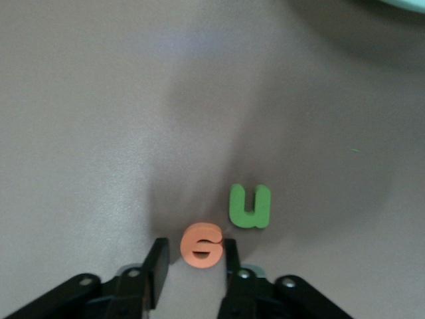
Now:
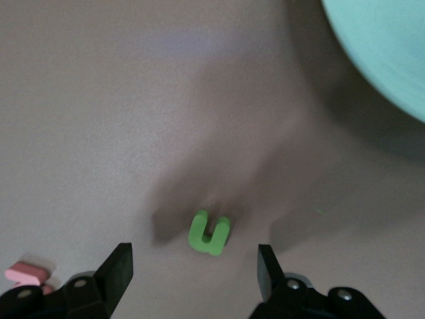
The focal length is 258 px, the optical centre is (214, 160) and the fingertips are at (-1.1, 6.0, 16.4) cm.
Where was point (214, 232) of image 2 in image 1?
[255, 203]
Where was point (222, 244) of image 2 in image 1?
[267, 213]
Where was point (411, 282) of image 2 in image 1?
out of view
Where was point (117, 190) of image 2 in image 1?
[143, 188]
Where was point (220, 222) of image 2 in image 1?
[259, 191]
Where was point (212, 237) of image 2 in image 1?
[254, 209]
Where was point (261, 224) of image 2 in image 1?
[301, 180]
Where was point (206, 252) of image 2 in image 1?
[252, 226]
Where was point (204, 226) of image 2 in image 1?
[243, 200]
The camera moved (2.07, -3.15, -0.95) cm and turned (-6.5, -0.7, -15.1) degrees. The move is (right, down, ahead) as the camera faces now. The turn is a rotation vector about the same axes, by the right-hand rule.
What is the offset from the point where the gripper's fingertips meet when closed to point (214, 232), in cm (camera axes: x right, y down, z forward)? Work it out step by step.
Same point in image 1: (255, 203)
Lens distortion: small
Without the rotation = (255, 203) rotated by (6.5, 0.7, 15.1) degrees = (249, 183)
Disparity in y = 183 − 232 = -49 px
Pixels from centre = 183 − 160 = 23 px
Depth = (focal length × move down − pixels from centre × move ahead) / disparity = (258 × (-3.15) − 23 × (-0.95)) / (-49) = (-812.7 − (-21.85)) / (-49) = -790.85 / (-49) = 16.1 cm
Right of the camera = (x − centre x) × depth / focal length = (214 − 214) × 16.1 / 258 = 0.0 cm
Down from the camera = (y − centre y) × depth / focal length = (232 − 160) × 16.1 / 258 = 4.5 cm
From the fingertips = (right, down, depth) − fingertips = (0.0, 4.5, 16.1) − (-1.1, 6.0, 16.4) = (1.1, -1.5, -0.3) cm
Is that point where the fingertips would close? maybe
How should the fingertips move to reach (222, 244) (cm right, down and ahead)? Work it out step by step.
Same point in image 1: (267, 213)
Lens distortion: small
Without the rotation = (267, 213) rotated by (6.5, 0.7, 15.1) degrees = (258, 196)
Disparity in y = 196 − 244 = -48 px
Pixels from centre = 196 − 160 = 36 px
Depth = (focal length × move down − pixels from centre × move ahead) / disparity = (258 × (-3.15) − 36 × (-0.95)) / (-48) = (-812.7 − (-34.2)) / (-48) = -778.5 / (-48) = 16.2 cm
Right of the camera = (x − centre x) × depth / focal length = (222 − 214) × 16.2 / 258 = 0.5 cm
Down from the camera = (y − centre y) × depth / focal length = (244 − 160) × 16.2 / 258 = 5.3 cm
From the fingertips = (right, down, depth) − fingertips = (0.5, 5.3, 16.2) − (-1.1, 6.0, 16.4) = (1.6, -0.7, -0.2) cm
Is that point where the fingertips would close? yes
